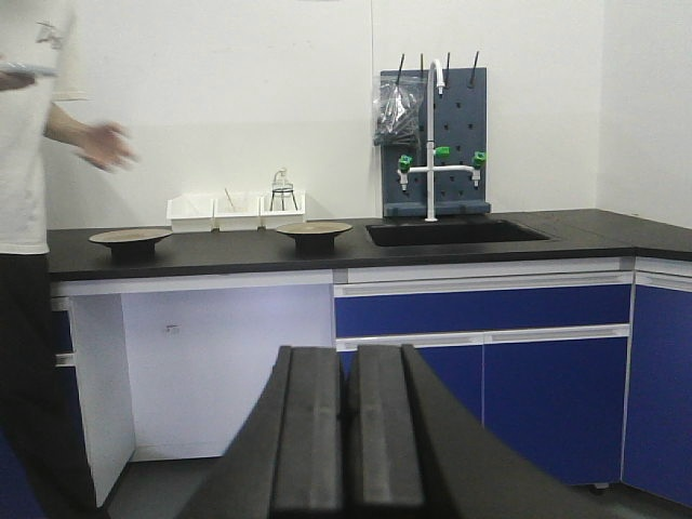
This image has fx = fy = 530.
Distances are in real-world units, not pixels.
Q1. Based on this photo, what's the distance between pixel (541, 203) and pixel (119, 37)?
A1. 1.70m

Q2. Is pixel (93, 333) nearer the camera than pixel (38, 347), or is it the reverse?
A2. pixel (38, 347)

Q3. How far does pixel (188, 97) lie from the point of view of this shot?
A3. 1.99m

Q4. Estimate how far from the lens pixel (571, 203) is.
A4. 2.13m

